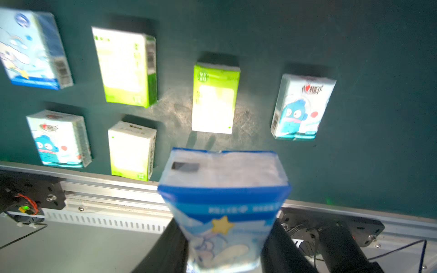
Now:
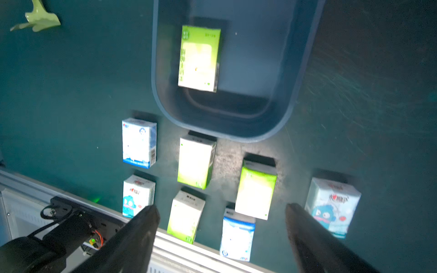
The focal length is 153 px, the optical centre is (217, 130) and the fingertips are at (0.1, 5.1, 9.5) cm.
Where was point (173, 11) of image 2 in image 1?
out of view
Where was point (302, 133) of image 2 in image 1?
[270, 9]
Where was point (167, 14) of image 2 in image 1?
out of view
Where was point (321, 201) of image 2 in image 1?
[292, 97]
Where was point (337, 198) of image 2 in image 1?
[310, 89]
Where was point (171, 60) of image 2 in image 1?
out of view
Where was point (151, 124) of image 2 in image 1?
[41, 13]
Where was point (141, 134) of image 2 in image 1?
[20, 26]
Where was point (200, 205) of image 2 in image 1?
[148, 134]
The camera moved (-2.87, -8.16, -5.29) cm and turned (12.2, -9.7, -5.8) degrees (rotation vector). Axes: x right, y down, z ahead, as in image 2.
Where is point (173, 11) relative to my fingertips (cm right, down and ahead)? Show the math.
In image 1: out of view, so can't triangulate
Estimated depth ≈ 18.8 cm
Right of the camera ≈ -5.4 cm
Down from the camera ≈ -13.5 cm
From the fingertips = (right, down, depth) − fingertips = (-5.4, -13.5, 18.8) − (0.1, 5.1, 9.5) = (-5.5, -18.6, 9.3) cm
Would closing now pinch that exact spot? no
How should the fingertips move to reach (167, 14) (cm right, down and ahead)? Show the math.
In image 1: out of view, so can't triangulate
Estimated depth ≈ 18.0 cm
Right of the camera ≈ -6.0 cm
Down from the camera ≈ -12.6 cm
From the fingertips = (right, down, depth) − fingertips = (-6.0, -12.6, 18.0) − (0.1, 5.1, 9.5) = (-6.1, -17.7, 8.5) cm
Would closing now pinch that exact spot? no
